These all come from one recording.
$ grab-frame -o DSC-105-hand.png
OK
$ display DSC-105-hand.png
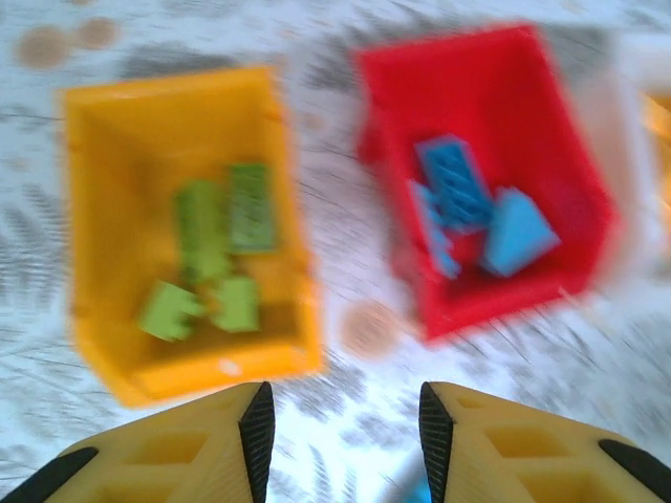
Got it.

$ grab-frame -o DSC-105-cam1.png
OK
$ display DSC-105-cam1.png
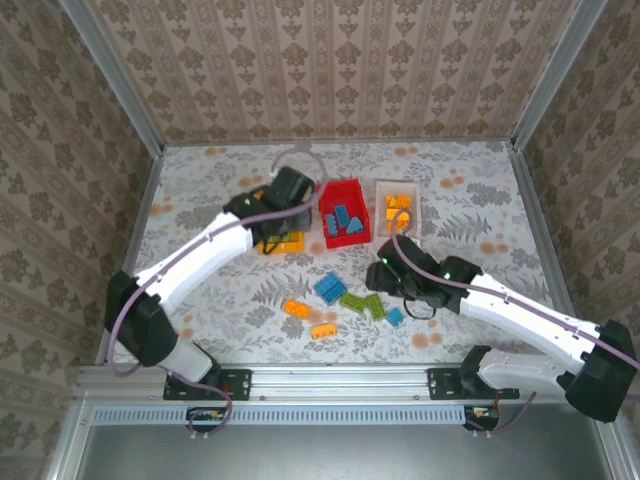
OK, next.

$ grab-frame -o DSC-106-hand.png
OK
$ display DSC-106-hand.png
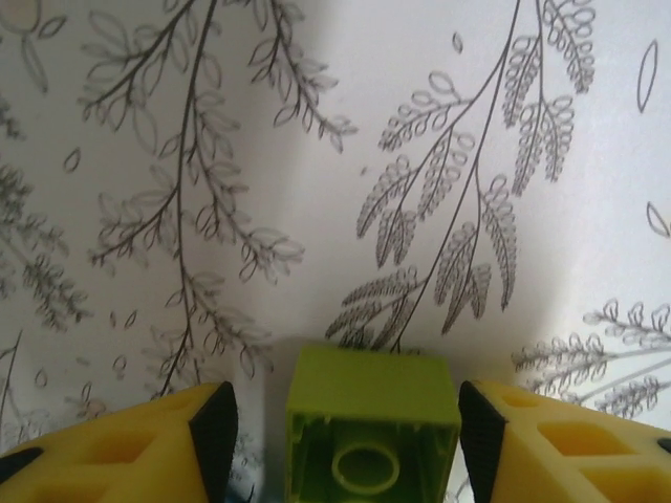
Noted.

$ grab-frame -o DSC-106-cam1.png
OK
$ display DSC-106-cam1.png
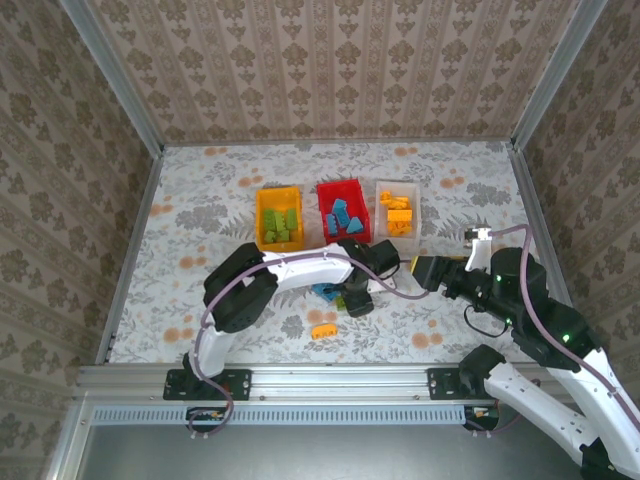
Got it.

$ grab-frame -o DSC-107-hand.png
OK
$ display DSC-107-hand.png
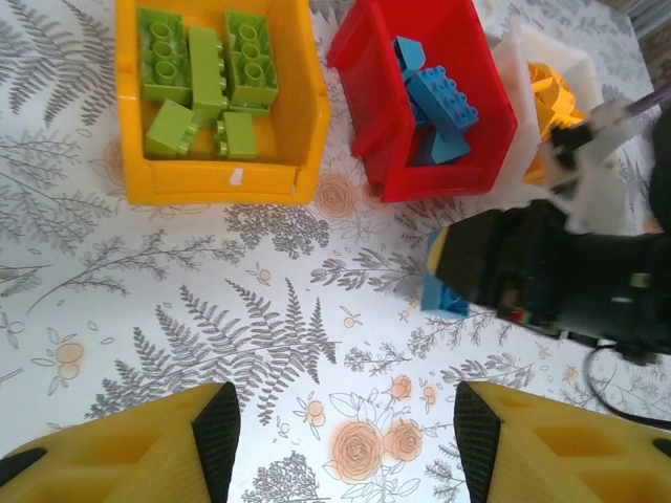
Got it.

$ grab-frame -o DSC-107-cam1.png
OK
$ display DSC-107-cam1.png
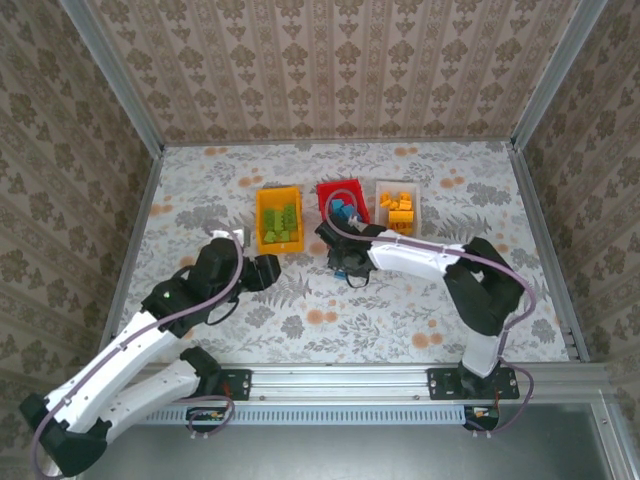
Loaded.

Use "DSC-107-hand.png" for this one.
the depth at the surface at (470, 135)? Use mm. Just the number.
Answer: 375
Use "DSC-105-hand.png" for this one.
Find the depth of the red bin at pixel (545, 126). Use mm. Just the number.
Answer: 257
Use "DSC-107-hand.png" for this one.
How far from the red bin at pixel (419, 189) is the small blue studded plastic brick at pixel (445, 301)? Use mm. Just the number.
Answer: 95
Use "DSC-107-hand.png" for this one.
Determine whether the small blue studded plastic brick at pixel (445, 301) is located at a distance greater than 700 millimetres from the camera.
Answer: no
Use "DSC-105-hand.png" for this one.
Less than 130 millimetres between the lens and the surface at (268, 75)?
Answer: no
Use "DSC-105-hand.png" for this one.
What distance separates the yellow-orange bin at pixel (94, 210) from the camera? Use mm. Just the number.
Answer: 219
